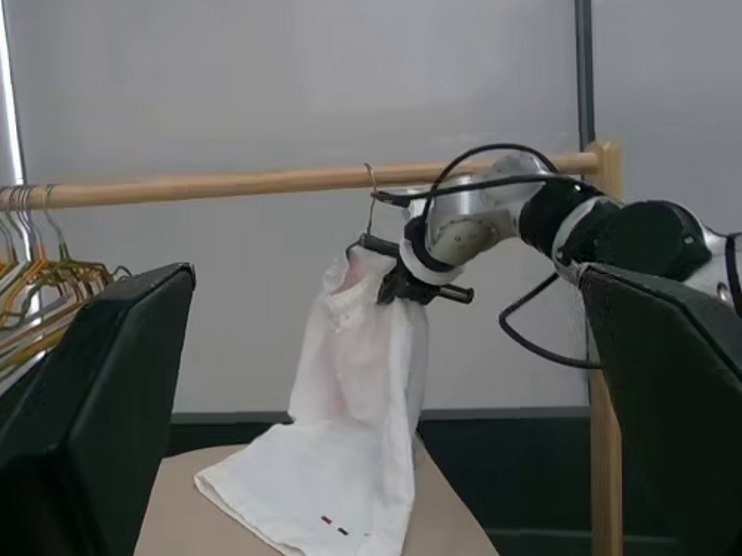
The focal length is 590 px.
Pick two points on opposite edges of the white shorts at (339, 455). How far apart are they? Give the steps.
Real size ≈ 25.2 cm
Edges: (278, 550), (427, 321)
Size in the image = √((427 - 278)² + (550 - 321)²) = 273 px
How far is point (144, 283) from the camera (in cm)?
8.7
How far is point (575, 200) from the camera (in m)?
0.407
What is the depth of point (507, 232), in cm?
47.3
